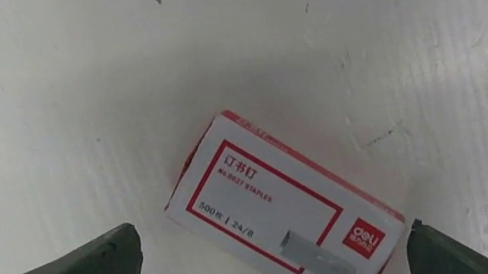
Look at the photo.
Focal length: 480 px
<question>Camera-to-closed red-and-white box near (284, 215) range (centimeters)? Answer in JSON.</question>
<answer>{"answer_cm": 15.1}</answer>
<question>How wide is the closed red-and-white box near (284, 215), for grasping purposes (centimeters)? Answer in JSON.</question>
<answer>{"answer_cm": 3.9}</answer>
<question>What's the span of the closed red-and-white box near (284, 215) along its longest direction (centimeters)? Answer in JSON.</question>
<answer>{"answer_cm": 7.1}</answer>
